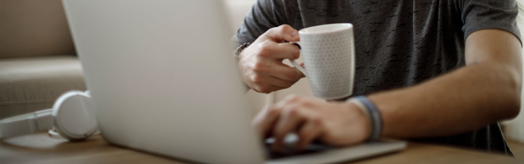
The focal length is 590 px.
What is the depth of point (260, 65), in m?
1.02
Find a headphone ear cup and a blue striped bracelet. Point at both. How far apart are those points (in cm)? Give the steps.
Headphone ear cup: pixel (74, 116), depth ≈ 98.2 cm
Blue striped bracelet: pixel (370, 114), depth ≈ 71.7 cm
Difference across the image ≈ 44.7 cm
Depth difference = 98.2 − 71.7 = 26.5 cm
Straight-line distance = √(difference across the image² + depth difference²) = √(44.7² + 26.5²) = 52.0 cm
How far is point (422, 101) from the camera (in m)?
0.74
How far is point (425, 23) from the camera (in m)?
1.20
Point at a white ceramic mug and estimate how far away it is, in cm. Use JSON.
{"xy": [328, 59], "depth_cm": 81.1}
